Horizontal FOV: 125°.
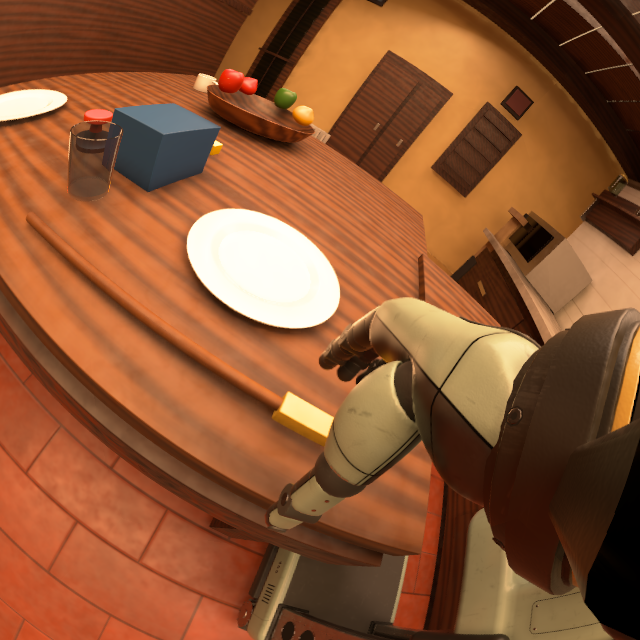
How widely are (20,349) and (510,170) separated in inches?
150.96

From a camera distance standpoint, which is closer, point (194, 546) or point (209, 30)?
point (194, 546)

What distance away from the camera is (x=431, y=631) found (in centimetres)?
23.8

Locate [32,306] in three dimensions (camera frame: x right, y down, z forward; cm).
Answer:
(-30.5, -1.4, 20.4)

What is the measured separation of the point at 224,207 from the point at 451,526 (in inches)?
67.84

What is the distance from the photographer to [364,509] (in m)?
0.282

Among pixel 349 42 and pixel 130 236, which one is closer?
pixel 130 236

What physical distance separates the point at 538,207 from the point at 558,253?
136.7cm

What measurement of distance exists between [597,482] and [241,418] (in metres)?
0.300

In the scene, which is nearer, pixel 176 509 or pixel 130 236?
pixel 130 236

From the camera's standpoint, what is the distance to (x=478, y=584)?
25.4 centimetres

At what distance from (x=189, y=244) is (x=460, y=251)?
3.590 metres

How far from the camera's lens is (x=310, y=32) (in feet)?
6.952

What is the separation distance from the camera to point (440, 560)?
42.64 inches

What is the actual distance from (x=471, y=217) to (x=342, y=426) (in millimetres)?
3644

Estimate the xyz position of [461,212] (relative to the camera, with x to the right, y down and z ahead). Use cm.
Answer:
(166.6, -126.6, 302.1)

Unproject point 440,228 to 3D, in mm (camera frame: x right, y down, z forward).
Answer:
(1453, -1104, 3219)

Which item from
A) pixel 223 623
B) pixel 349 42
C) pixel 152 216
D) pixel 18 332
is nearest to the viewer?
pixel 18 332

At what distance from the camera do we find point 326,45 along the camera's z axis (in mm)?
2252

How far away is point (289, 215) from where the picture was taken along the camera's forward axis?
59.7cm

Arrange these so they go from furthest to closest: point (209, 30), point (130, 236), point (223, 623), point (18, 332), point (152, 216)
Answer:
point (209, 30) → point (223, 623) → point (152, 216) → point (130, 236) → point (18, 332)

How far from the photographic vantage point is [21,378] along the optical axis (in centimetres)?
67.4

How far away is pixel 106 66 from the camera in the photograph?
37.68 inches
